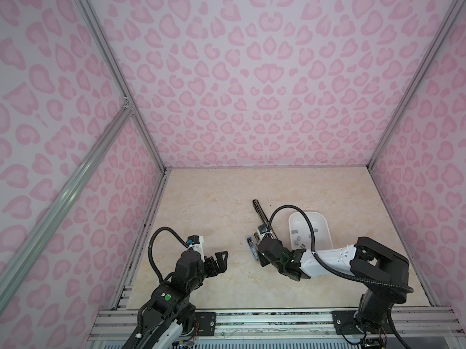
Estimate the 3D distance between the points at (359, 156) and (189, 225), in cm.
97.4
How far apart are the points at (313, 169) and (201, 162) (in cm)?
63.6
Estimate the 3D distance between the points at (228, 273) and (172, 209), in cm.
42.9
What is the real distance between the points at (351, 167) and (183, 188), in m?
0.94
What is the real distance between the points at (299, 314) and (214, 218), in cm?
53.1
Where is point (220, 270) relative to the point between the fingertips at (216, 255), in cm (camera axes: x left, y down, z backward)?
-2.8, 2.3, 9.1
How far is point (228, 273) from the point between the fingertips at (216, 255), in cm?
10.7
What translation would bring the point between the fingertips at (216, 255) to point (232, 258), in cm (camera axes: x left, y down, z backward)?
-5.2, 4.3, -8.9
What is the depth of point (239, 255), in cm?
91.4
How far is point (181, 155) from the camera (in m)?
1.21
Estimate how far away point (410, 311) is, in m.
0.78
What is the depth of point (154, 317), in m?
0.53
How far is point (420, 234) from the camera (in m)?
0.92
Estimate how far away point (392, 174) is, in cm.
108.9
